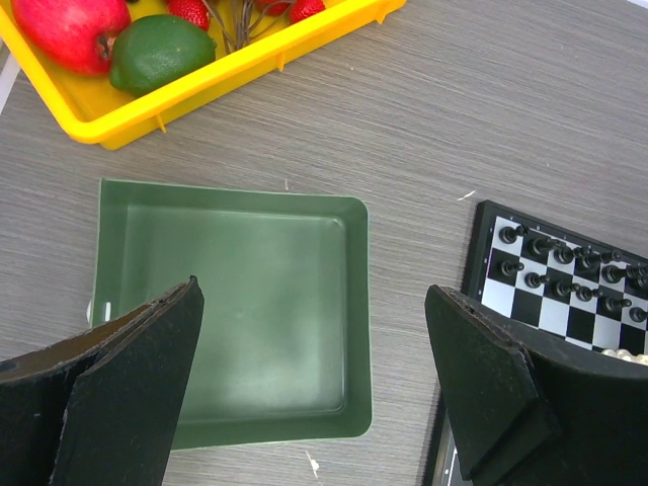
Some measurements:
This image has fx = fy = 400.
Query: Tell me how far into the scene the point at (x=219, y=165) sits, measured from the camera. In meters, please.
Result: 0.355 meters
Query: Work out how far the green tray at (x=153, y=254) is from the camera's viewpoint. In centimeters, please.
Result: 32.9 centimeters
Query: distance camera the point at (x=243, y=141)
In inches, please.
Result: 14.3 inches
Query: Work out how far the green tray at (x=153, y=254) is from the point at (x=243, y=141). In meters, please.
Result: 0.128 meters
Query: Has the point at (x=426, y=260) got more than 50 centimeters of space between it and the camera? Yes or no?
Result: no
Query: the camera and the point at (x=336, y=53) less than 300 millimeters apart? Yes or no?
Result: no
